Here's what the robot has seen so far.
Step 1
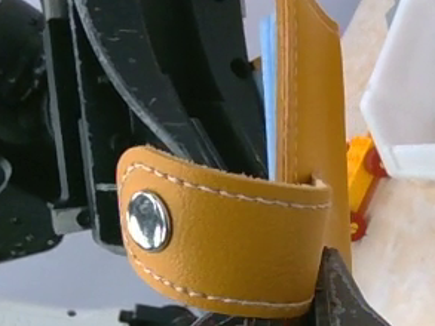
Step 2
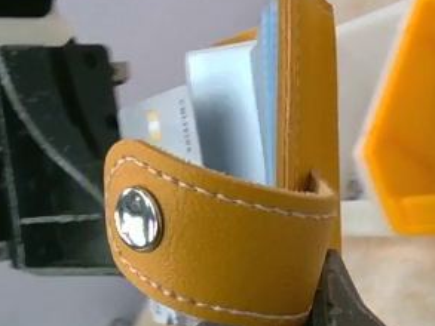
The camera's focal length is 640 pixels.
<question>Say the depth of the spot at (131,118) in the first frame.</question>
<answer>Roughly 23.9 centimeters</answer>
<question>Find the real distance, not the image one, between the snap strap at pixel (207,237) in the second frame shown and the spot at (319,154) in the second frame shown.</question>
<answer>Roughly 3.9 centimeters</answer>
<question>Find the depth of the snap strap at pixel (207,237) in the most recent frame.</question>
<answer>Roughly 9.3 centimeters</answer>
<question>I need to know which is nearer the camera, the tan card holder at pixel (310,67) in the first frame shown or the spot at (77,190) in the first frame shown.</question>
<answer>The tan card holder at pixel (310,67) in the first frame shown</answer>
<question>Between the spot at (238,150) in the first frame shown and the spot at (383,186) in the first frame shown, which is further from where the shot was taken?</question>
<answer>The spot at (383,186) in the first frame shown</answer>
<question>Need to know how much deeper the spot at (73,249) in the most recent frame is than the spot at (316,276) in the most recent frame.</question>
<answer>Roughly 18.2 centimeters</answer>
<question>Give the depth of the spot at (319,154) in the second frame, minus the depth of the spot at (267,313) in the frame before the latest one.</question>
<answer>2.4 centimeters</answer>
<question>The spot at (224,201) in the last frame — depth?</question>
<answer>Roughly 9.2 centimeters</answer>
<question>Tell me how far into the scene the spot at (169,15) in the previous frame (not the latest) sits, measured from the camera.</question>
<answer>Roughly 24.5 centimeters</answer>
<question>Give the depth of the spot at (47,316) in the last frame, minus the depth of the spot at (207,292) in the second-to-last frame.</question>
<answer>74.7 centimeters</answer>
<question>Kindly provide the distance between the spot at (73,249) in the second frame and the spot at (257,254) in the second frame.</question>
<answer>Roughly 20.4 centimeters</answer>
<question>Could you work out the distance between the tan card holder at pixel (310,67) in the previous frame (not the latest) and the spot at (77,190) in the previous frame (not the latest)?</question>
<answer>Roughly 14.5 centimeters</answer>
